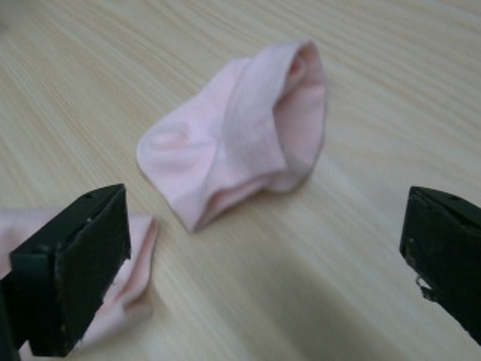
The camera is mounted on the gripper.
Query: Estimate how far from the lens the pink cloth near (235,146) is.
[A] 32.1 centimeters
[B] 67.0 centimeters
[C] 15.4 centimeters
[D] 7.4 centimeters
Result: C
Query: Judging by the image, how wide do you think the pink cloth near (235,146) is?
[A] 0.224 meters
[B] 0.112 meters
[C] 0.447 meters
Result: B
